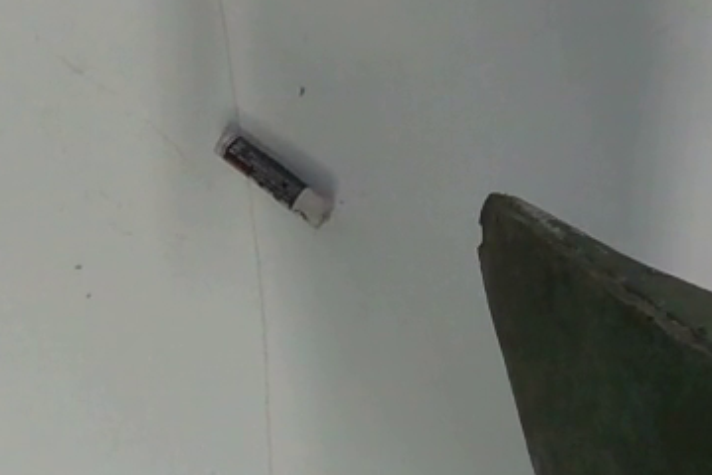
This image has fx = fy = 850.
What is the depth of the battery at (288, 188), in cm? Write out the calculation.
Actual span: about 4.3 cm
Edge pixels: (222, 138), (328, 219)
Span in the image = sqrt((328 - 222)^2 + (219 - 138)^2) = 133 px
Depth = focal length * actual span / span in the image = 850 * 4.3 / 133 = 27.5 cm
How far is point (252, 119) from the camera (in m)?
0.278
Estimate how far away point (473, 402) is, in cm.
25.2
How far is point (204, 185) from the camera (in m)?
0.289
